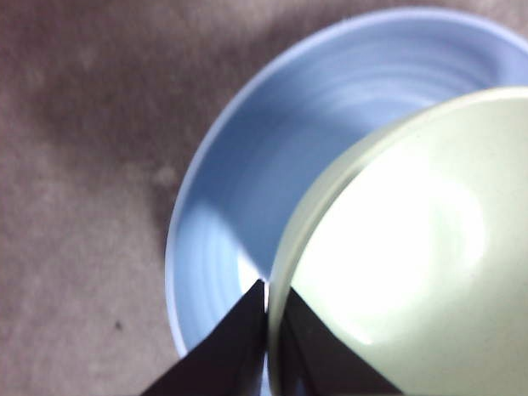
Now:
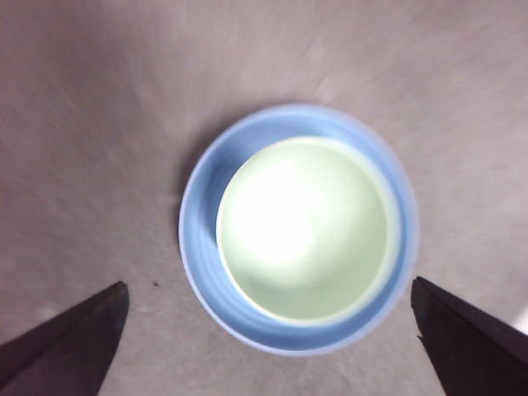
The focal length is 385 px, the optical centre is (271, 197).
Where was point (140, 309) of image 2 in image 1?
[89, 367]
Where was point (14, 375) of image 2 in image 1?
on the gripper
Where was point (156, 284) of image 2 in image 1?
[118, 326]
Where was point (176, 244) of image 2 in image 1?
[160, 259]
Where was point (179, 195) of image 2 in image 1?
[176, 169]
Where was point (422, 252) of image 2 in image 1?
out of view
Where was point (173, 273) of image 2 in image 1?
[151, 310]
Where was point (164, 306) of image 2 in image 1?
[133, 364]
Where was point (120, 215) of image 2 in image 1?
[51, 198]
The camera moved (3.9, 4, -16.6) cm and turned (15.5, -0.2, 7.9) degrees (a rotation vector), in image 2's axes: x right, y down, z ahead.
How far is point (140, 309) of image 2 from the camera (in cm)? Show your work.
Same point in image 1: (89, 367)
Lens distortion: small
Corrected for the turn = (89, 367) rotated by (-15.5, 0.2, -7.9) degrees = (94, 542)
Disparity in y = 542 - 309 = 233 px
Pixels from centre = 542 - 197 = 345 px
Depth = (focal length * move down - pixels from centre * move ahead) / disparity = (385 * 4 - 345 * (-16.6)) / 233 = (1540 - (-5727)) / 233 = 7267 / 233 = 31.2 cm
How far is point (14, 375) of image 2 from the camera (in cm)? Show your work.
Same point in image 1: it moves with the camera, so can't triangulate
Estimated depth ~ 7.5 cm
